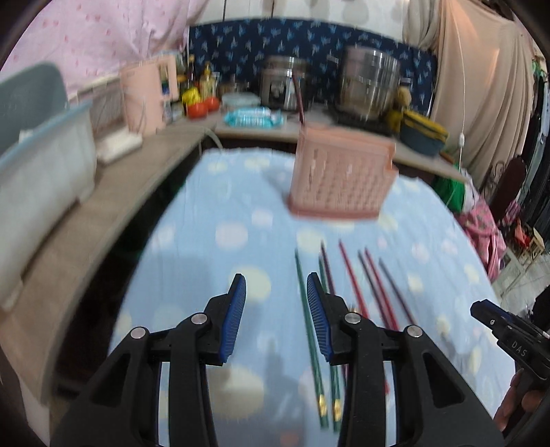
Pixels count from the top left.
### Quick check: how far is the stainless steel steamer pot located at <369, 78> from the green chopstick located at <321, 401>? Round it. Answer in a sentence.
Taking depth into account, the stainless steel steamer pot located at <369, 78> and the green chopstick located at <321, 401> are 0.95 metres apart.

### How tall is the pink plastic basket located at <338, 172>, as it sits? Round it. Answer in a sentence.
The pink plastic basket located at <338, 172> rises 0.14 metres from the table.

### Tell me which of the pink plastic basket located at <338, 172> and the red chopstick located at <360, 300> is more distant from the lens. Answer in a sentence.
From the camera's viewpoint, the farther of the pink plastic basket located at <338, 172> and the red chopstick located at <360, 300> is the pink plastic basket.

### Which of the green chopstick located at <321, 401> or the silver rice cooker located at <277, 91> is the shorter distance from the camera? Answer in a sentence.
Of the silver rice cooker located at <277, 91> and the green chopstick located at <321, 401>, the one nearer the lens is the green chopstick.

